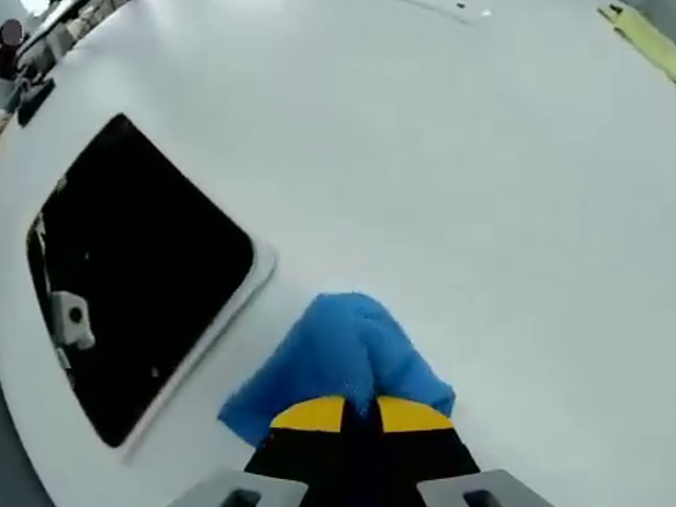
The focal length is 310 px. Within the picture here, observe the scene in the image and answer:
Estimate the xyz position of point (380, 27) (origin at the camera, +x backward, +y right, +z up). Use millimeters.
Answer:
(-218, 35, 199)

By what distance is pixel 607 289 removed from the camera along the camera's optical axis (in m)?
0.13

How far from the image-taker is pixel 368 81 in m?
0.19

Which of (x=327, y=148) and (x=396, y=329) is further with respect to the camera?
(x=327, y=148)

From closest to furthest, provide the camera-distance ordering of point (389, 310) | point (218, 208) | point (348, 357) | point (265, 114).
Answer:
point (348, 357), point (389, 310), point (218, 208), point (265, 114)

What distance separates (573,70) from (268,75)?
0.906 ft

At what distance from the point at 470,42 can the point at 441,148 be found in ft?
0.45

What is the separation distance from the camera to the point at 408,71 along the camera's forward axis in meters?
0.19

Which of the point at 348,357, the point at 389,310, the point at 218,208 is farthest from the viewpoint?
the point at 218,208

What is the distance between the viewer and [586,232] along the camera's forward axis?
14.0cm

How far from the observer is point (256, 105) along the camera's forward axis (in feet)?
0.64

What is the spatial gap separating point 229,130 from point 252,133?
19mm

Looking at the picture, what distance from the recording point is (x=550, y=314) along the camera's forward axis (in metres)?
0.13

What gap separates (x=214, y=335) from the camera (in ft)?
0.46

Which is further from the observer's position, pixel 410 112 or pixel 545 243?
pixel 410 112

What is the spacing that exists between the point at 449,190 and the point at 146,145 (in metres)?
0.21

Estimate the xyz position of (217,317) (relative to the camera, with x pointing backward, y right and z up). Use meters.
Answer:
(-0.142, -0.059, -0.031)

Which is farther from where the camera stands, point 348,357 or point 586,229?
point 586,229

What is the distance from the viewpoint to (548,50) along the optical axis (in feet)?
0.66

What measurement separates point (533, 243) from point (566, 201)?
43mm

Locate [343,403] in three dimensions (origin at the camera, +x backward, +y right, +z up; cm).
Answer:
(-9.8, 0.2, -5.2)

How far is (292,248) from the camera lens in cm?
15.5

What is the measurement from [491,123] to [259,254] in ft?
0.53
